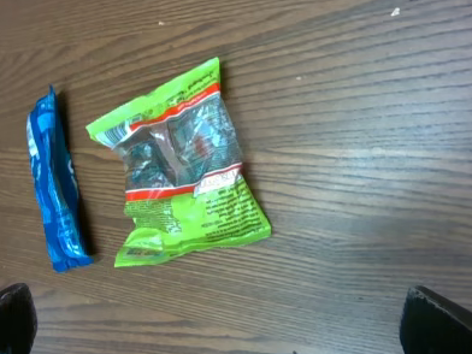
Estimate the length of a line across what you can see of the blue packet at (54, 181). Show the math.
True size ≈ 18.4 cm
Edges: (38, 102), (72, 267)
Apparent size = √((72 − 38)² + (267 − 102)²) = 168 px
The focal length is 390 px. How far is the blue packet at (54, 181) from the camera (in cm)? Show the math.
Depth = focal length × true size / apparent size = 390 × 18.4 / 168 = 42.7 cm
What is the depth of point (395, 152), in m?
0.296
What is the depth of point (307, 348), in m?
0.321
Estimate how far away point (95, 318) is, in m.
0.422
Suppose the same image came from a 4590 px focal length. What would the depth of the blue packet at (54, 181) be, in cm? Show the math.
Depth = focal length × true size / apparent size = 4590 × 18.4 / 168 = 502.7 cm
